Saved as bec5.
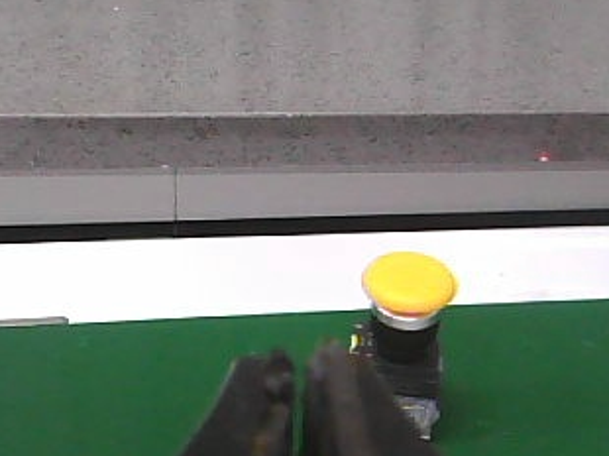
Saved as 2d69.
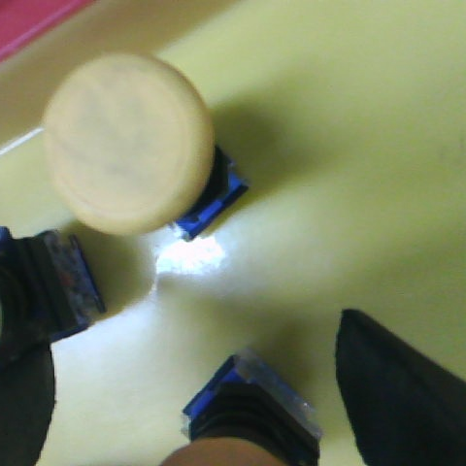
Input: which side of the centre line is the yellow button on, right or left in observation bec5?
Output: right
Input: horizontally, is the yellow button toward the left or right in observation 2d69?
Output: left
